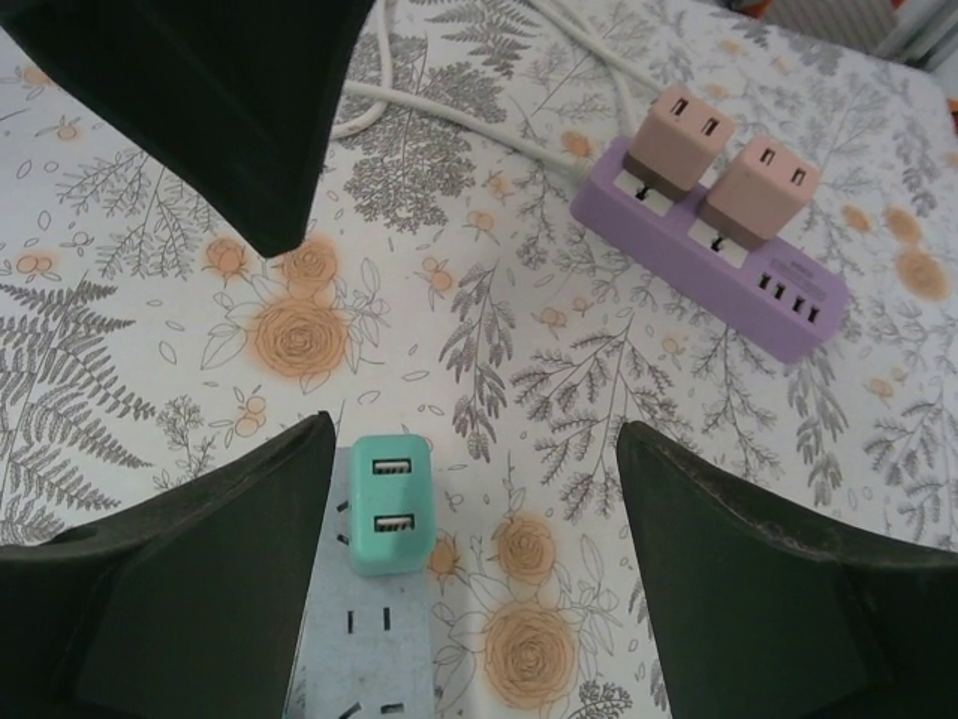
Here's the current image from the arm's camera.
(1) Of the teal plug and the purple strip near (777, 285), which one is closer to the gripper's fingertips?
A) the teal plug
B) the purple strip
Solution: A
(2) With the grey-blue socket strip near (365, 658) as the destination, does the purple strip near (777, 285) travel closer to the camera or farther from the camera?
A) farther
B) closer
Solution: B
(3) On the image's horizontal axis, does the grey-blue socket strip near (365, 658) fall left or right of the purple strip near (777, 285)?
A) left
B) right
Solution: A
